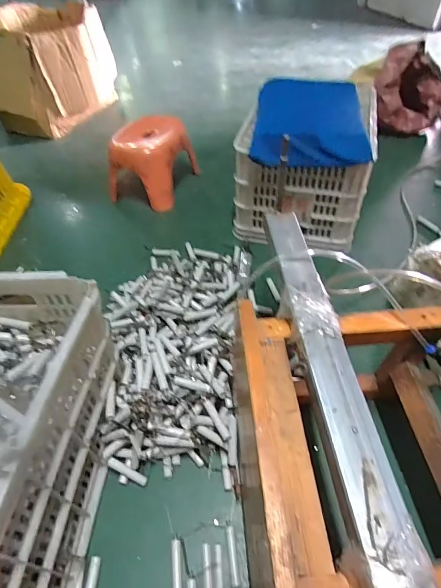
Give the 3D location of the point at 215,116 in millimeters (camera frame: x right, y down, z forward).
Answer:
(-25, -951, 1947)

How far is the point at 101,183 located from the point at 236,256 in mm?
734

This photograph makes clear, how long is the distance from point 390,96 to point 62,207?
131.2 cm

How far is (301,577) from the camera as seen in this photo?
355 mm

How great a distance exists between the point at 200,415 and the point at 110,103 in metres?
1.740

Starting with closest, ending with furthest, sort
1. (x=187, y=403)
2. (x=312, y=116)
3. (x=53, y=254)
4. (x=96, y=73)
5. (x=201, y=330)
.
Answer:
(x=187, y=403)
(x=201, y=330)
(x=312, y=116)
(x=53, y=254)
(x=96, y=73)

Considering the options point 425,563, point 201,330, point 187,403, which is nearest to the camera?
point 425,563

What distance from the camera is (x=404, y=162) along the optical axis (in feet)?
4.741

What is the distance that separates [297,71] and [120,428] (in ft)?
8.029

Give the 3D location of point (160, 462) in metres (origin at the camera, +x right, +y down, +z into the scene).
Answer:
(-0.110, 0.311, 0.670)

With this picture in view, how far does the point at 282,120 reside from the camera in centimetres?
95.5

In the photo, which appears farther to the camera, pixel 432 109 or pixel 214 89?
pixel 214 89

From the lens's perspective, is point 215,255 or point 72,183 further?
point 72,183

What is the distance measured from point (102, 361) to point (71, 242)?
61.0cm

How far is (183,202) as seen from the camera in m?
1.296

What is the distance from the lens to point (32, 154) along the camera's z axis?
1613mm

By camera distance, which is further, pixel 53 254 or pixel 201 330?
pixel 53 254

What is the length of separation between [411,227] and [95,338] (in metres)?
0.976

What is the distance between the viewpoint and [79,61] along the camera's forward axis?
152.6 cm

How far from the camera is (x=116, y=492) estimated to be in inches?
25.27

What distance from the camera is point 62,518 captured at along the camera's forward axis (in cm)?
53.0

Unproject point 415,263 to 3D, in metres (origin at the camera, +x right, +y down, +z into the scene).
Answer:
(0.458, -0.072, 0.857)

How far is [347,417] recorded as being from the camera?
42.2cm
